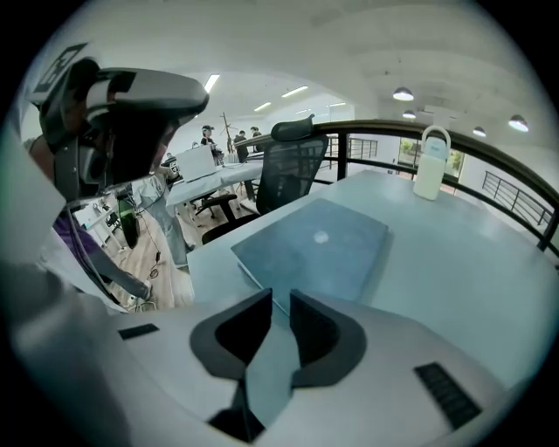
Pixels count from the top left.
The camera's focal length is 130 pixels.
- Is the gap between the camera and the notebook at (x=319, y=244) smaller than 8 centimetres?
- No.
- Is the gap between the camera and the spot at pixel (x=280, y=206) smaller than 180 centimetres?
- Yes.
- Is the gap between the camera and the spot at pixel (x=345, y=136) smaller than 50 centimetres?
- No.
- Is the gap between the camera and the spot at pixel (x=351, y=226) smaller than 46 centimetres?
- Yes.
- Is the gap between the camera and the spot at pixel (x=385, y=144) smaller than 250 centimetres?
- No.
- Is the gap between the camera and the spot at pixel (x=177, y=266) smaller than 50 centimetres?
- No.
